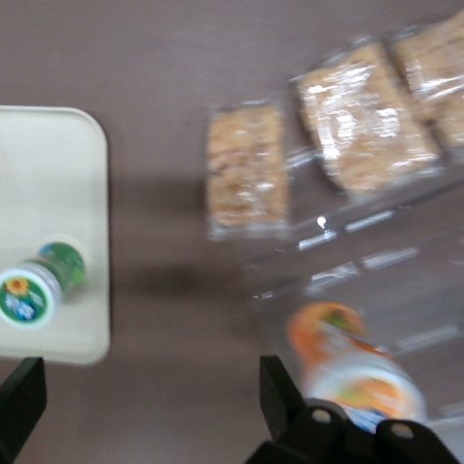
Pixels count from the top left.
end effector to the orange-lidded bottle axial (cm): 4
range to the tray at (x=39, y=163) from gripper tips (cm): 27
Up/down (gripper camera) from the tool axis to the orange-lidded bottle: down
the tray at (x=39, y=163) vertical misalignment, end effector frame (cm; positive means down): -9
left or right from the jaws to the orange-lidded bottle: right
